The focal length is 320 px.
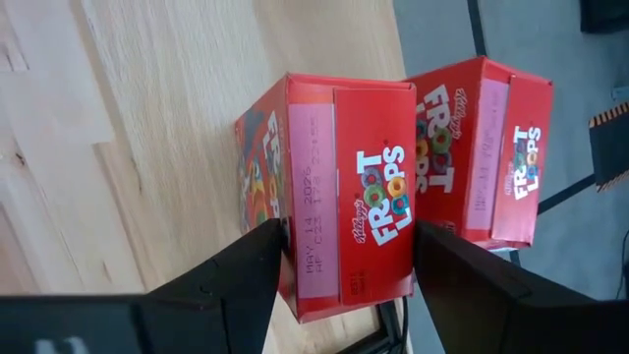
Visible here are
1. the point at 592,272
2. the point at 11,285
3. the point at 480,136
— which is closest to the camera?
the point at 480,136

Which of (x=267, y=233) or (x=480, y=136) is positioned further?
(x=480, y=136)

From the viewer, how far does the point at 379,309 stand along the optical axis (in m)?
0.434

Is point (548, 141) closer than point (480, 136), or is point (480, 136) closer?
point (480, 136)

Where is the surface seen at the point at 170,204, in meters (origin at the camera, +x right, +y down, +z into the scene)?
(-0.086, 0.015, 0.184)

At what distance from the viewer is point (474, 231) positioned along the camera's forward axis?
4.63 inches

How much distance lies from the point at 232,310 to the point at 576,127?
2.736 metres

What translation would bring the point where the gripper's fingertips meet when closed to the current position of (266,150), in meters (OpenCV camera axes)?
(-0.029, -0.029, 0.008)

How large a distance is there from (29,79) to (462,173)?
1.137 feet

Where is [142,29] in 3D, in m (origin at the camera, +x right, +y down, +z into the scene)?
(-0.097, -0.082, 0.173)

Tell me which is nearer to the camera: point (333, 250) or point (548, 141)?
point (333, 250)

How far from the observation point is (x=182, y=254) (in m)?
0.189

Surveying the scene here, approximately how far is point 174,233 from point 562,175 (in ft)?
8.361

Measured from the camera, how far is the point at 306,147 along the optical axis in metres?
0.088

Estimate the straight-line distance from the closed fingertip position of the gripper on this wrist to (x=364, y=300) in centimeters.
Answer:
2.3

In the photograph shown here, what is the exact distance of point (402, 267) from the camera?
9.9cm

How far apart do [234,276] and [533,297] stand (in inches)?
2.25

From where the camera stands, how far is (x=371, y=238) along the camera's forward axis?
0.095 meters

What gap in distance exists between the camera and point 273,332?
37.5cm

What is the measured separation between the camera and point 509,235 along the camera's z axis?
0.126 metres

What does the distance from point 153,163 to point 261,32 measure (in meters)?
0.104

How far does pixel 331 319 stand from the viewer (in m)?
0.408

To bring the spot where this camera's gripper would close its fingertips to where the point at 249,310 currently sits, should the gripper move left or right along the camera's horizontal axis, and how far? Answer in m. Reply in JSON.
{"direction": "left", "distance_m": 0.026}

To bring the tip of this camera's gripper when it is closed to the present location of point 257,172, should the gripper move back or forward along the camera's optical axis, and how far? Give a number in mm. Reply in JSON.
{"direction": "forward", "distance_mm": 29}

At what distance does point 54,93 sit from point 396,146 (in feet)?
1.049

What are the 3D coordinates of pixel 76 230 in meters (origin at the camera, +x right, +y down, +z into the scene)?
(-0.223, 0.047, 0.289)

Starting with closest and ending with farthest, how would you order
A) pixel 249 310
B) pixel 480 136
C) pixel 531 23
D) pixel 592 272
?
pixel 249 310 → pixel 480 136 → pixel 531 23 → pixel 592 272
